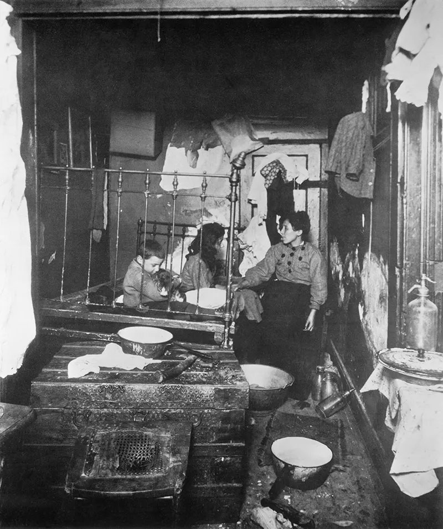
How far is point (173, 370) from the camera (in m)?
3.156
